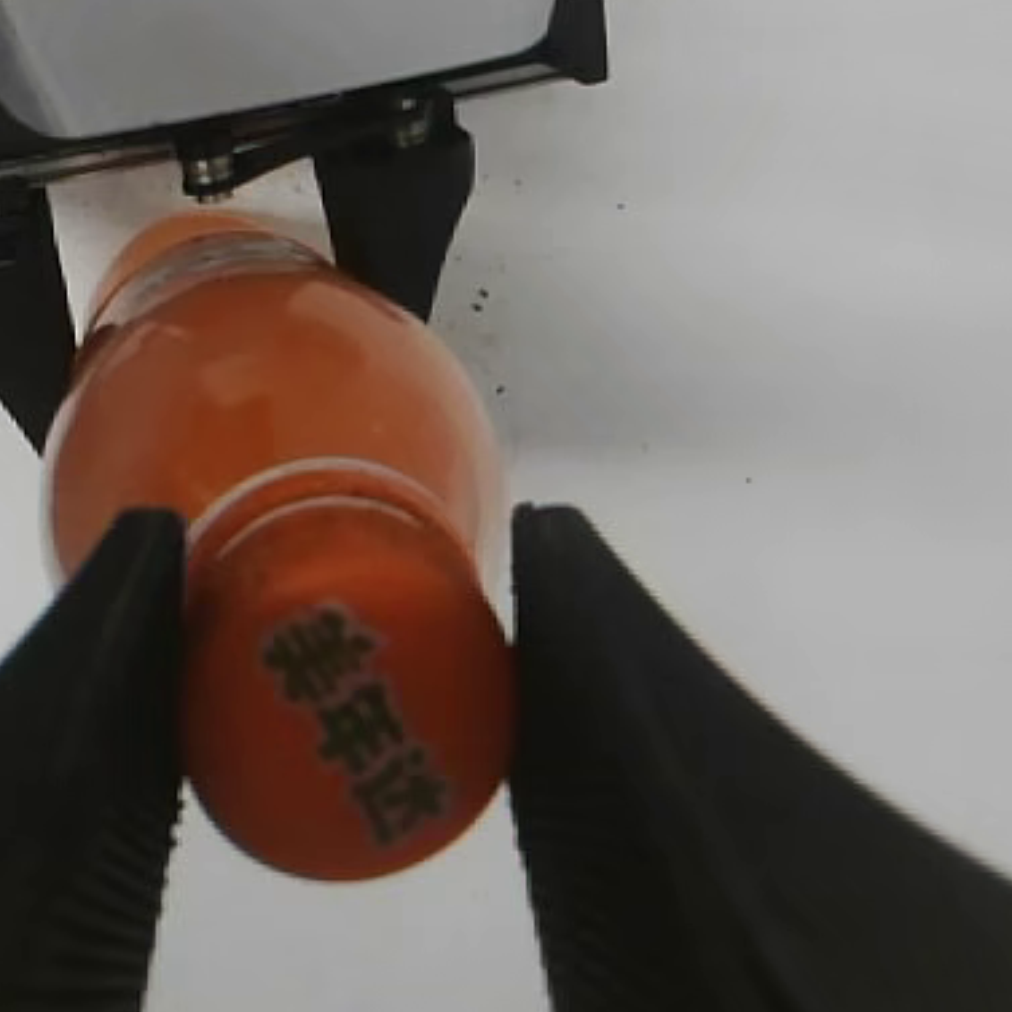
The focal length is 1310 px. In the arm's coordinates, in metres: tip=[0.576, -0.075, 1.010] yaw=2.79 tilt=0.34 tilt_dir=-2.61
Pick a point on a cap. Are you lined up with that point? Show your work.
Cap: at (344, 726)
Going straight down, the gripper lands at: (353, 615)
Gap right in the picture ≈ -0.004 m
Gap up in the picture ≈ -0.005 m
Picture right, in the arm's axes = (cos(yaw), sin(yaw)) = (cos(2.79), sin(2.79)) = (-0.939, 0.344)
Picture up, in the arm's axes = (-sin(yaw), cos(yaw)) = (-0.344, -0.939)
Move = gap right × picture right + gap up × picture up = -0.004 × (-0.939, 0.344) + (-0.005) × (-0.344, -0.939) = (0.005, 0.003) m
Target = tip + move = (0.576, -0.075) + (0.005, 0.003) = (0.581, -0.072) m
Distance to move = √(0.005² + 0.003²) = 0.006 m
Lined up (within 0.02 m)? 0.006 < 0.02, so yes
